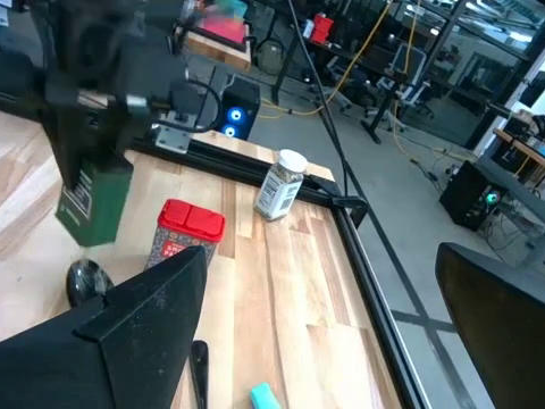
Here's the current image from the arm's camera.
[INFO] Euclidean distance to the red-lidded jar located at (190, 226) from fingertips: 28.2cm
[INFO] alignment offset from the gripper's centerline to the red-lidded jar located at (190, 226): left: 11.5cm, down: 9.5cm
